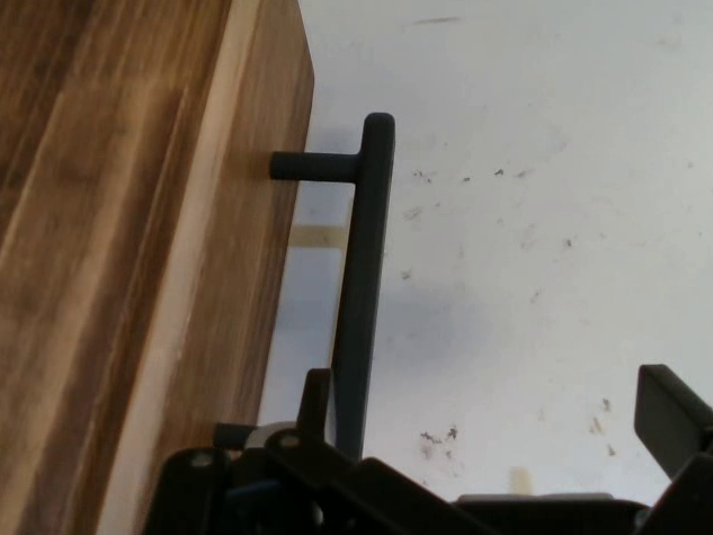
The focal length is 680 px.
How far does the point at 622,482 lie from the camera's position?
294 millimetres

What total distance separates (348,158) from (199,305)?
11.5 cm

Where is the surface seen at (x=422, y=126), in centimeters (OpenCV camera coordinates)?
(3.9, -8.2, 39.7)

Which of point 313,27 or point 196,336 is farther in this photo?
point 313,27

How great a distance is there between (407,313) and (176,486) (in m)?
0.237

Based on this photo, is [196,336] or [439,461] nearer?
[196,336]

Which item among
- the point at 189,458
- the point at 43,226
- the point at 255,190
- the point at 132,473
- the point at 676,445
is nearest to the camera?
the point at 189,458

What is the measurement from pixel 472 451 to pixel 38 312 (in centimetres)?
19.1

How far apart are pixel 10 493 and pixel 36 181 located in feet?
0.337

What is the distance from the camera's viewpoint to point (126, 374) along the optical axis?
0.207 m

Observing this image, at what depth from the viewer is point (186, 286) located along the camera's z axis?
224 millimetres

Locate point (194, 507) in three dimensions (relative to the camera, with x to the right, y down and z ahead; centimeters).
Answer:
(-2.5, 3.8, 10.8)

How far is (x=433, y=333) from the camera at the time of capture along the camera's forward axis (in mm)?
337

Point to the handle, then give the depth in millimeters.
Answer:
[363, 279], 288 millimeters

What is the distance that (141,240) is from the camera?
0.719 ft

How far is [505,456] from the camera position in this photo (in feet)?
1.002

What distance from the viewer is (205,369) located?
0.801 ft

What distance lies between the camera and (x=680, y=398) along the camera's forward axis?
147 mm
